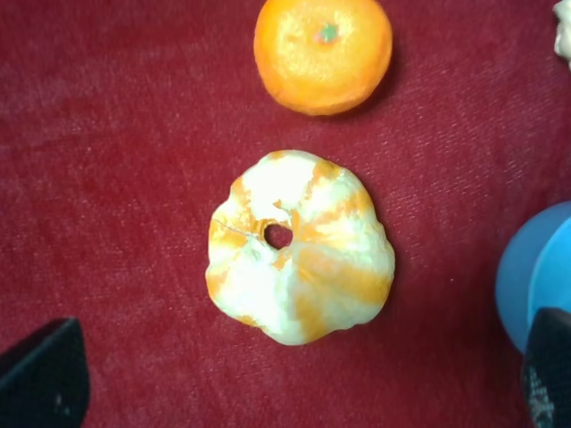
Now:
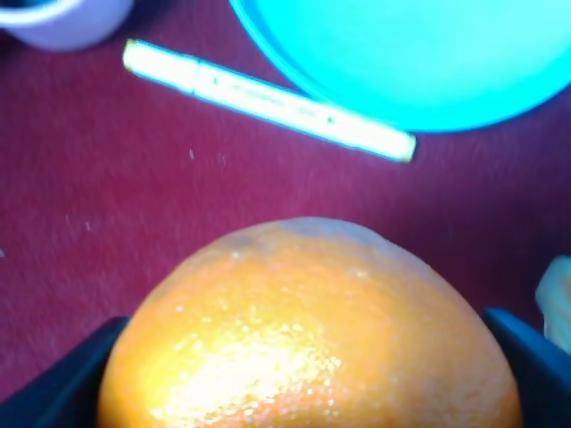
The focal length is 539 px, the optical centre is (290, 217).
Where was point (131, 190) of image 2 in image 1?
out of view
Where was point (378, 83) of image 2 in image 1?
out of view
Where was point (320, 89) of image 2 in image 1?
out of view
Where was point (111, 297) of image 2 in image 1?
out of view
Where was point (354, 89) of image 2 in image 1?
out of view
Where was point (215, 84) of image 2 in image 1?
out of view
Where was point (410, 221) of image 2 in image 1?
out of view
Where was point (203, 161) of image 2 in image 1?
out of view
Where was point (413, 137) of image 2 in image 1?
out of view
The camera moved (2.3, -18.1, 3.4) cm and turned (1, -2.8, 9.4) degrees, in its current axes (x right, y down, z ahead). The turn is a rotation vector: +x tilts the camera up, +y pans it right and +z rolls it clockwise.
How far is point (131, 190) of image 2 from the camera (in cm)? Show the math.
Same point in image 1: out of view, so can't triangulate
Estimated depth ≈ 28.3 cm
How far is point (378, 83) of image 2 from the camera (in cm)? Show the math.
Same point in image 1: out of view, so can't triangulate
Estimated depth ≈ 27.8 cm
